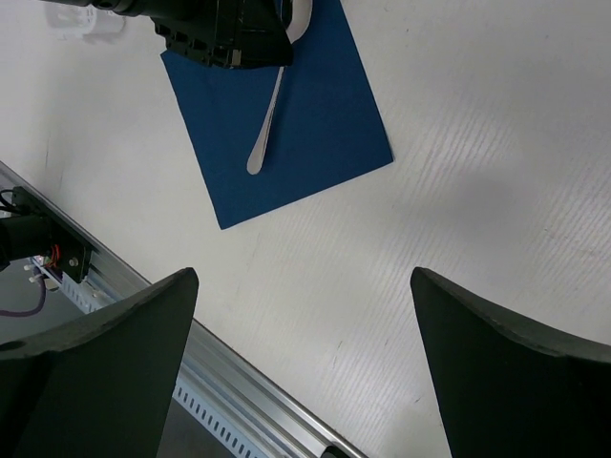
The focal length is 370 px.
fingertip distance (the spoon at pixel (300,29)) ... 24.6 cm.
